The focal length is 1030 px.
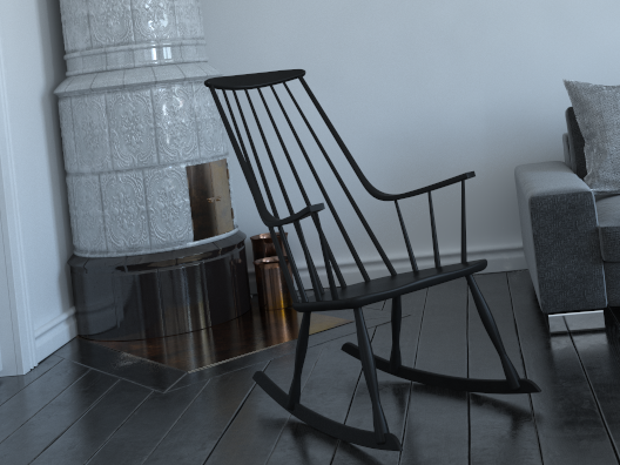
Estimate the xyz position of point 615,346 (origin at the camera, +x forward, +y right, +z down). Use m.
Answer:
(3.39, 0.98, 0.36)

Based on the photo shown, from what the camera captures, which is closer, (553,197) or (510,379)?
(510,379)

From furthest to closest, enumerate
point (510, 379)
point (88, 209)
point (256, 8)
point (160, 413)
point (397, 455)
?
point (256, 8), point (88, 209), point (160, 413), point (510, 379), point (397, 455)

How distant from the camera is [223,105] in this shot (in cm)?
454

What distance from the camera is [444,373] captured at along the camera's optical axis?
3344 millimetres

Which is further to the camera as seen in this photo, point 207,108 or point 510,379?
point 207,108

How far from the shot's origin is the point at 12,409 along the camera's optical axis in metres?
3.57

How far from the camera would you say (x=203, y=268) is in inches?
171

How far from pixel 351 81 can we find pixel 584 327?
66.0 inches

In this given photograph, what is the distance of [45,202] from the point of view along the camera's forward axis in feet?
14.2

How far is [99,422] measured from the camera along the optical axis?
332 cm

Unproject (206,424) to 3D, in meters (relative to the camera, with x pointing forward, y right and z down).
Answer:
(3.16, -0.30, 0.55)

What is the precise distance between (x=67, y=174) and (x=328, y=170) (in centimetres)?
117

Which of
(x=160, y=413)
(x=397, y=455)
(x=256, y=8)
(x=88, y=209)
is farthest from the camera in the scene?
(x=256, y=8)

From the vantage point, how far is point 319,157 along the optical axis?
15.7ft

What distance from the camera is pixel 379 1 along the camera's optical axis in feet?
15.2

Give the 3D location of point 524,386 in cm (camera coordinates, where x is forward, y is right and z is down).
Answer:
(297, 60, 42)

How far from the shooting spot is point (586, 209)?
3.52 m

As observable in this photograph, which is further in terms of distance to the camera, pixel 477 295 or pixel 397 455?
pixel 477 295

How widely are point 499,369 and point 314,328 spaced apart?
1.00m

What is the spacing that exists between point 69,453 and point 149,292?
1.27 m

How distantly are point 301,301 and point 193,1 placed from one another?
1.84 m

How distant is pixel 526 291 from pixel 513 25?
1193 millimetres
